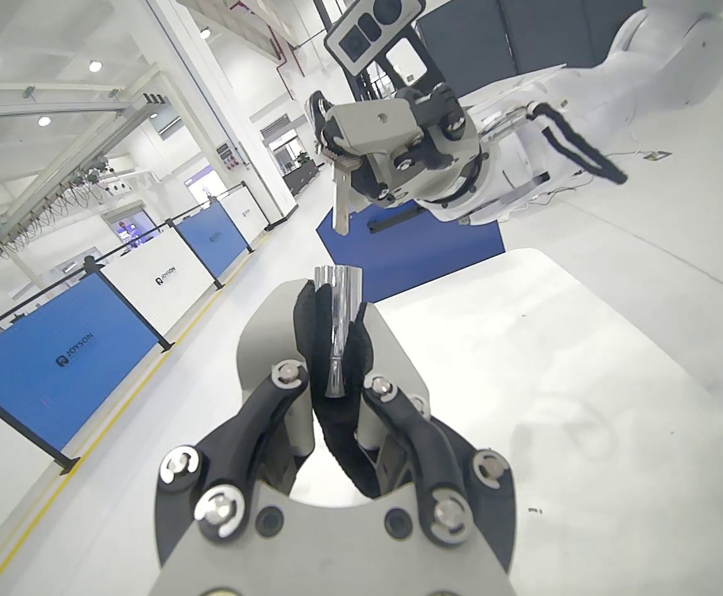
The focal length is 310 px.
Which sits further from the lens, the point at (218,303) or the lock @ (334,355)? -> the point at (218,303)
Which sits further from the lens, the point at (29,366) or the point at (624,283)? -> the point at (29,366)
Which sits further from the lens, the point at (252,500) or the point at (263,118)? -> the point at (263,118)
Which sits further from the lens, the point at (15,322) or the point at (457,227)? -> the point at (15,322)
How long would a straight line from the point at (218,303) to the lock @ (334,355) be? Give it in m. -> 4.13 meters
